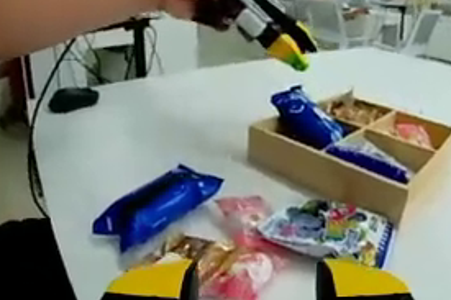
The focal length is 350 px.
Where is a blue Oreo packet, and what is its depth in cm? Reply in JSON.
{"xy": [156, 205], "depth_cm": 26.7}
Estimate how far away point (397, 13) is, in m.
3.44
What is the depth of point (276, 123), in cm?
43.6
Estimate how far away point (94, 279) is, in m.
0.22
